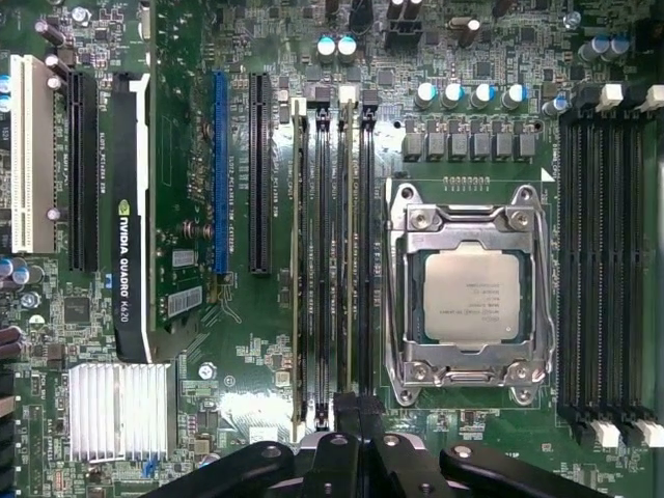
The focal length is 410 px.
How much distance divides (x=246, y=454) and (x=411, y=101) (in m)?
0.162

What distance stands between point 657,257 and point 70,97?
0.923 feet

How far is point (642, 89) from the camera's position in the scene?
0.574ft

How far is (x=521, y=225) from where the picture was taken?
0.185 metres

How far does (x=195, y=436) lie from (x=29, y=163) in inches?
5.61

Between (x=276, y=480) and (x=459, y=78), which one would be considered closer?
(x=276, y=480)

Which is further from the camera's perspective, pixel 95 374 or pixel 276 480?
pixel 95 374

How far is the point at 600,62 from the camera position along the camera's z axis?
0.628 ft

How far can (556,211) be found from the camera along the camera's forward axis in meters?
0.192

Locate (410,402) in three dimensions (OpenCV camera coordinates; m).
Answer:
(0.037, 0.069, 0.191)

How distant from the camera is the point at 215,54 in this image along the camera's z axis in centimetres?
19.1

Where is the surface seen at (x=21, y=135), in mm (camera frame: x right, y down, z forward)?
(-134, -52, 176)

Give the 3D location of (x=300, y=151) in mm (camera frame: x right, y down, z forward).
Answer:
(-14, -47, 188)

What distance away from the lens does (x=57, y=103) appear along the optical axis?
0.189 metres

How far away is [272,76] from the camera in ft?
0.628

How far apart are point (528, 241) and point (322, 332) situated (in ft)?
0.337

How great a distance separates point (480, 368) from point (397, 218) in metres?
0.078

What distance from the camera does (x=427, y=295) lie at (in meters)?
0.185

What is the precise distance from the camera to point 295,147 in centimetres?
17.8

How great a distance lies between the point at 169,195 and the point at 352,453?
0.309 feet

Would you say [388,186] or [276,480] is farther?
[388,186]
